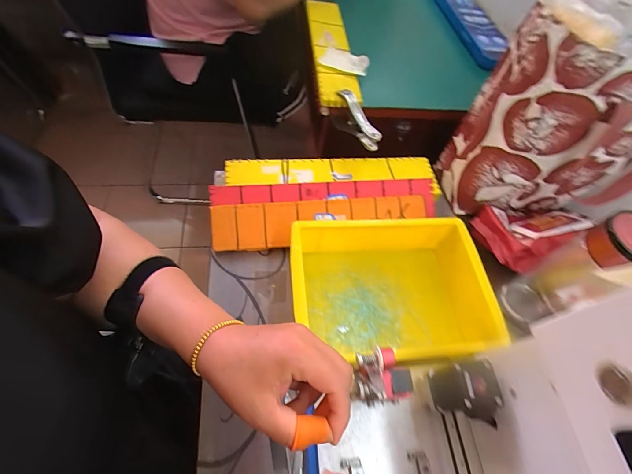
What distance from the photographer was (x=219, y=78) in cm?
97.3

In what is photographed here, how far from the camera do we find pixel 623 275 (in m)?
0.184

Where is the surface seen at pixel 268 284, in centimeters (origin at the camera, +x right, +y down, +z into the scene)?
(-6.7, 6.7, 44.9)

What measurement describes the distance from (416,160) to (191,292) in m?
0.454

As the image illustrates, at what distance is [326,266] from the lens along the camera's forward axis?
0.464 metres

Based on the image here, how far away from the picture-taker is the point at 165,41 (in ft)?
3.040

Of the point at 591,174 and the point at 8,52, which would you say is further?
the point at 8,52

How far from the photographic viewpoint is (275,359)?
240 mm

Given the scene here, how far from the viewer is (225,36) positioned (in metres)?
1.009

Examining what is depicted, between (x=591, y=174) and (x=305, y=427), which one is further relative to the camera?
(x=591, y=174)

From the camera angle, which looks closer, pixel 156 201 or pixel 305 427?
pixel 305 427

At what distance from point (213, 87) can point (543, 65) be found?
2.993 feet

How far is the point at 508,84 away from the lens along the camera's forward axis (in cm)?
42.0

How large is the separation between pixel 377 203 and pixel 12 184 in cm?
42.1

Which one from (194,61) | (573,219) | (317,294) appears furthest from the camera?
(194,61)

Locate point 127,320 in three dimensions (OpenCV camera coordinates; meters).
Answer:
(-0.186, 0.083, 0.314)

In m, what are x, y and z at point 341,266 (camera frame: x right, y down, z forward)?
(0.037, 0.044, 0.466)

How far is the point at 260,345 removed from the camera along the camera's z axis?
0.832ft

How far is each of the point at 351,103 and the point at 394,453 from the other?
20.35 inches

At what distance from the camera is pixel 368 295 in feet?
1.469

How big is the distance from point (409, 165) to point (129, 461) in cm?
56.9

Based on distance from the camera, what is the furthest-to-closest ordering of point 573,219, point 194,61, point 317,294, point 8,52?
point 8,52, point 194,61, point 573,219, point 317,294

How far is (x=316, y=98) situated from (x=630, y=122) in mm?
420
